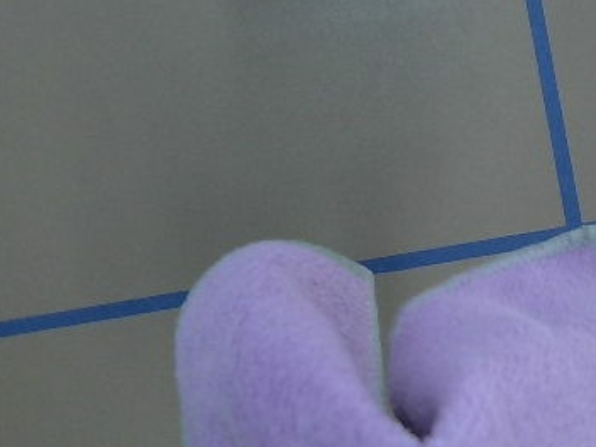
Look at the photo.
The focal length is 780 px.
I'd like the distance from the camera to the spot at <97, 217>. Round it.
Roughly 52 cm.
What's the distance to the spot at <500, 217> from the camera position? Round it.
48 cm from the camera.
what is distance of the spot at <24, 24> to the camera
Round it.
Around 54 cm.
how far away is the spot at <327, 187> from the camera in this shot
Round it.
Close to 50 cm.
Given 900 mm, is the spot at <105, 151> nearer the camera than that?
yes
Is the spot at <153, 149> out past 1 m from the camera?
no
